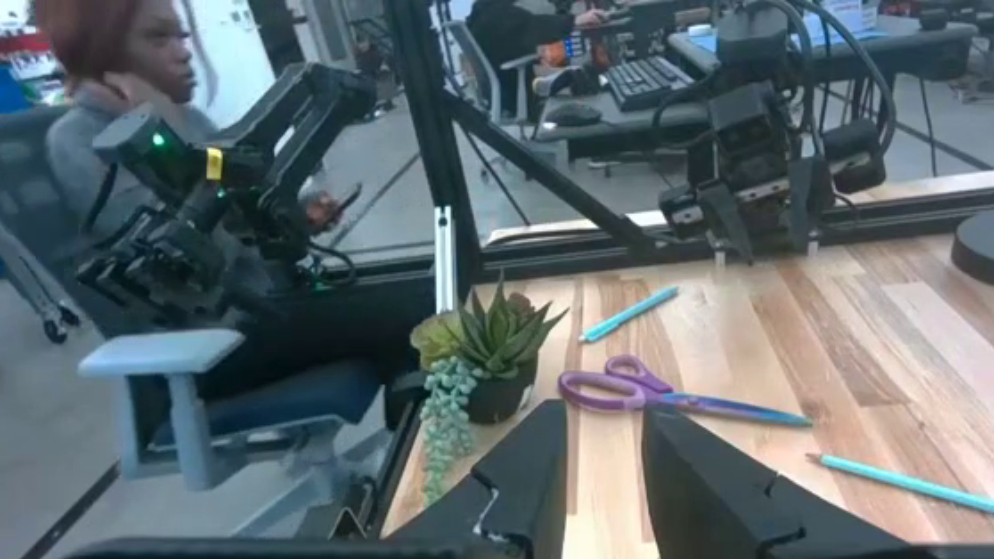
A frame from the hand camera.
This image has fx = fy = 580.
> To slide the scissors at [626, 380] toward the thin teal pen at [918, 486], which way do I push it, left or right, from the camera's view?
right
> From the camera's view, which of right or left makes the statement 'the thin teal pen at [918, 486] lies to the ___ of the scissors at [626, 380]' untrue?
left
